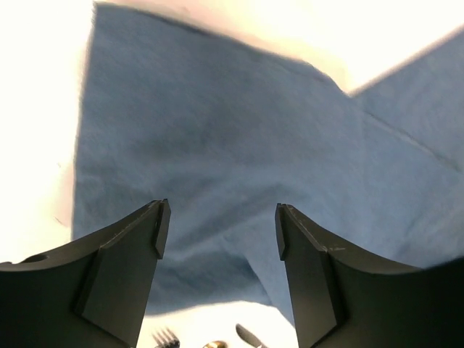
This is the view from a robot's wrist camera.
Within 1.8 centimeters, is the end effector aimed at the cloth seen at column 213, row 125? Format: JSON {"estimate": false}
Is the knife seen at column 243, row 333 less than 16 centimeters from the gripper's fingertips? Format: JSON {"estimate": false}
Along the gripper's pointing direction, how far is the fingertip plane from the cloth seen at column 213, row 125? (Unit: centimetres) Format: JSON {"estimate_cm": 10.2}
